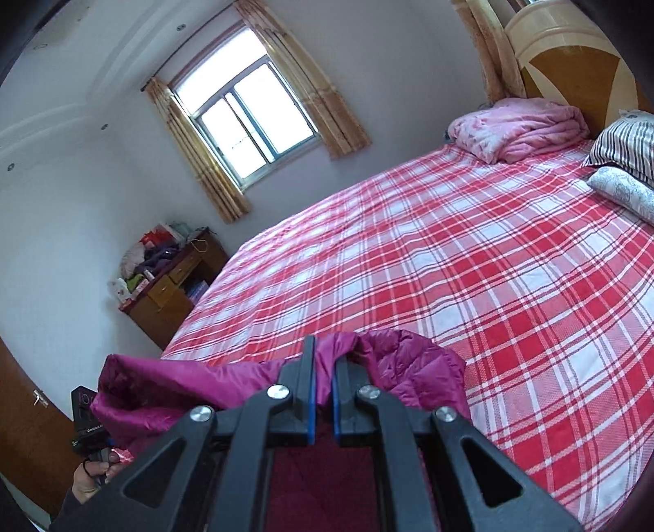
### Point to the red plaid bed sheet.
470,254

